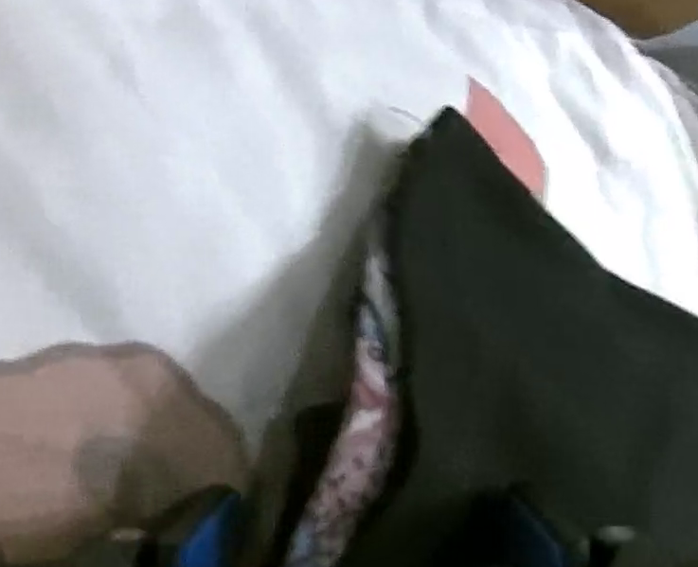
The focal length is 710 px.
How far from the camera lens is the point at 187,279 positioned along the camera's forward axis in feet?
0.494

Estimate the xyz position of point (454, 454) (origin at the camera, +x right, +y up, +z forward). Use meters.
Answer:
(0.022, -0.036, 0.146)

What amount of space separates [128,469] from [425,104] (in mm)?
139

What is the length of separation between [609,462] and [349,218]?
93mm

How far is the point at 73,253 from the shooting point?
0.446ft

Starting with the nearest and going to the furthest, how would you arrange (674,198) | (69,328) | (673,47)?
(69,328)
(674,198)
(673,47)

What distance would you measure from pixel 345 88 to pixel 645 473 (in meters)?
0.136

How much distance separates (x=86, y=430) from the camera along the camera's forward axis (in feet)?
0.421

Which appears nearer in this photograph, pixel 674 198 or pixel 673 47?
pixel 674 198

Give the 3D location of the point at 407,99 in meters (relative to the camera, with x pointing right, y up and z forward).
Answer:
(0.017, 0.055, 0.208)

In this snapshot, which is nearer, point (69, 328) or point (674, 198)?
point (69, 328)

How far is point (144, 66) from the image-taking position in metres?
0.157

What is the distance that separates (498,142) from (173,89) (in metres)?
0.114

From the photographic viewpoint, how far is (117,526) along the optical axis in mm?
126

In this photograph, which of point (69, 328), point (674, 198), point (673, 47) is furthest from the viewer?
point (673, 47)

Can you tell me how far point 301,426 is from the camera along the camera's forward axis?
0.156 m

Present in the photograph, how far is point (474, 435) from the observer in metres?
0.152

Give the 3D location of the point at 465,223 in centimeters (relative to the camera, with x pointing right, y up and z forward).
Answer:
(3.0, 1.6, 18.2)

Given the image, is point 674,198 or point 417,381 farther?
point 674,198

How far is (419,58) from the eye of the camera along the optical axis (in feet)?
0.708

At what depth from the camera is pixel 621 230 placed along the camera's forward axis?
0.264m

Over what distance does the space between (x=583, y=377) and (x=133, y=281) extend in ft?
0.379

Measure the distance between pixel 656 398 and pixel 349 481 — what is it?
105 millimetres
